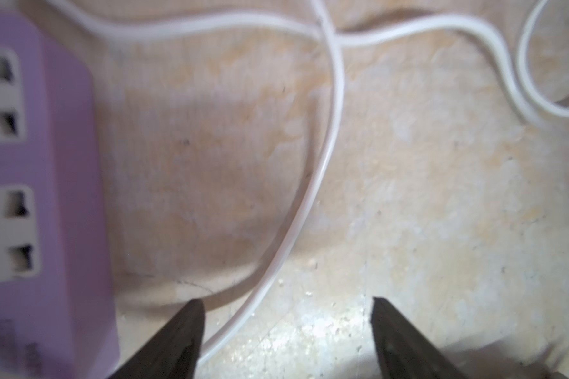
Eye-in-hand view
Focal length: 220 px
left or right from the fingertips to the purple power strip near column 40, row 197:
left
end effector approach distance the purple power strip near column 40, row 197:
13 millimetres
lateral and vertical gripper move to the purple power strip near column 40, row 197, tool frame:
left by 98 millimetres; up by 46 millimetres
